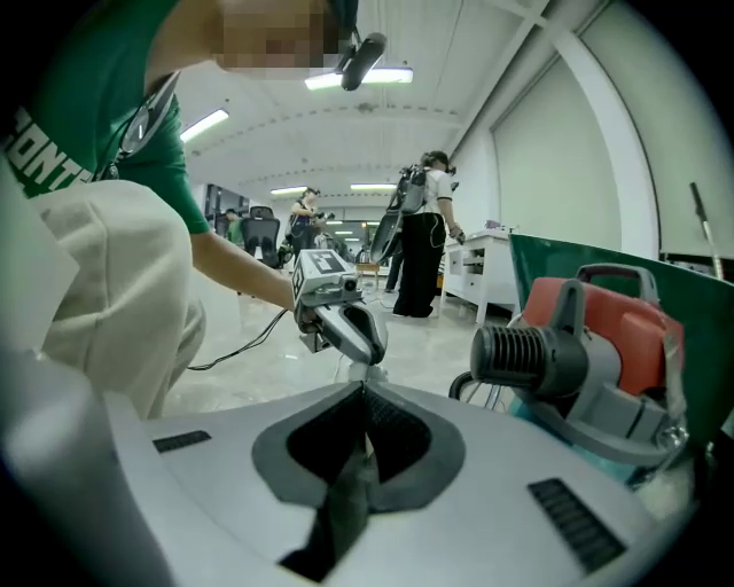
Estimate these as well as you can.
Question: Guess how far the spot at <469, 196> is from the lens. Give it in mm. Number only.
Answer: 2236

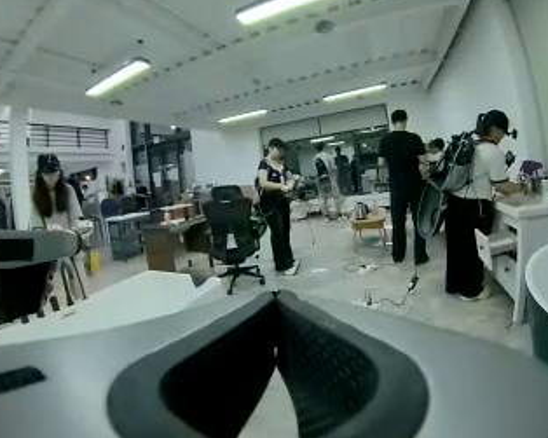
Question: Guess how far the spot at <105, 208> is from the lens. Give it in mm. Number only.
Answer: 4865

